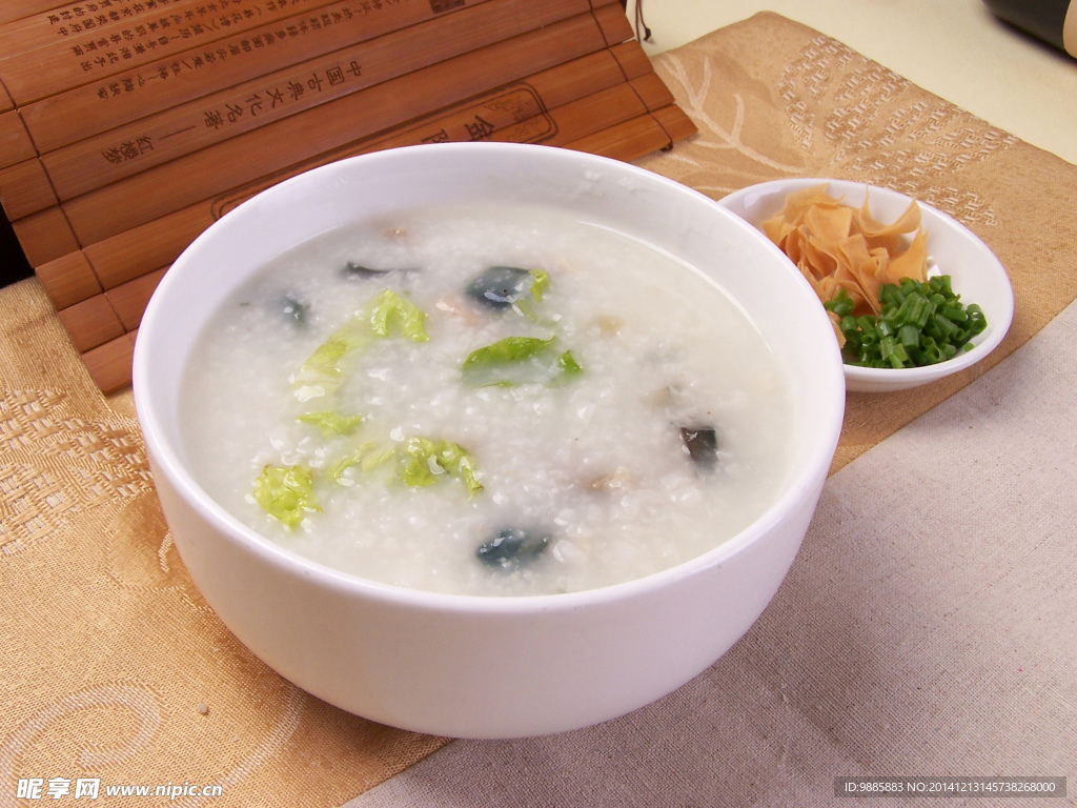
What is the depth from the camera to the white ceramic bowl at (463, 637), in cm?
29.1
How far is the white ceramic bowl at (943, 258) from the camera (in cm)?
36.9
